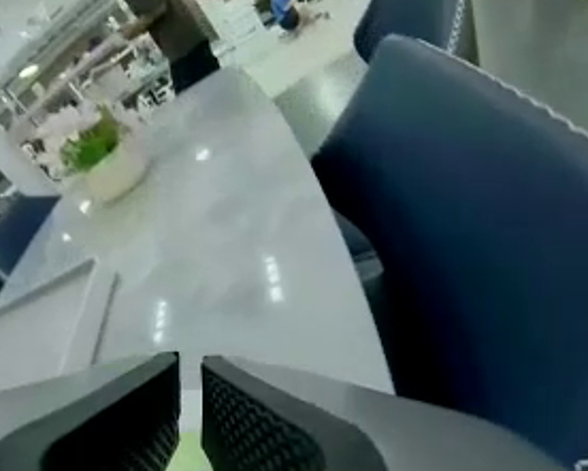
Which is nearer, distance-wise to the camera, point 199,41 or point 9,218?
point 9,218

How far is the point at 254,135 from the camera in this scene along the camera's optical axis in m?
0.443

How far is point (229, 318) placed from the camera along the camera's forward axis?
0.811 ft

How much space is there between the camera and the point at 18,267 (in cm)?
54.0

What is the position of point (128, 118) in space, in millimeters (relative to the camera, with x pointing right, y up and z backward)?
(-294, 218, -508)

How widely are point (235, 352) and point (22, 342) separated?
0.312 metres

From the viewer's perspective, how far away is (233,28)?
14.718ft

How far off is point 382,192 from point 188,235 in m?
0.208

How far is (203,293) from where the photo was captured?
275 millimetres

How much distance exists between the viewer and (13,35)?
1566 mm

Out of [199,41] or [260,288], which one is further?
[199,41]

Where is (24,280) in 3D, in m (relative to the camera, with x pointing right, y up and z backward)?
(-0.501, -0.100, -0.467)

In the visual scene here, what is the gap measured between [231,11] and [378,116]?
5365 mm

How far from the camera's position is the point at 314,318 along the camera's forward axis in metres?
0.221

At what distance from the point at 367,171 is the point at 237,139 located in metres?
0.216

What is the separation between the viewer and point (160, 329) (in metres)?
0.264

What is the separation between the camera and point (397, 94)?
248 mm

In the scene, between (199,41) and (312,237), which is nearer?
(312,237)

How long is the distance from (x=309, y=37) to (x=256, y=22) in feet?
3.345

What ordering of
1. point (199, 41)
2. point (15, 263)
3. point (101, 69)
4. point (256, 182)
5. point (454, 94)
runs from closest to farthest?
point (454, 94)
point (256, 182)
point (15, 263)
point (199, 41)
point (101, 69)

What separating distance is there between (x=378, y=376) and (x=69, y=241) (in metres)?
0.550

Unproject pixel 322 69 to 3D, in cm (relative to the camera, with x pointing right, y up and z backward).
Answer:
(35.5, 162.7, -304.0)

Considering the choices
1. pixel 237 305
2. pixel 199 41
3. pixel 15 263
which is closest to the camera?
pixel 237 305
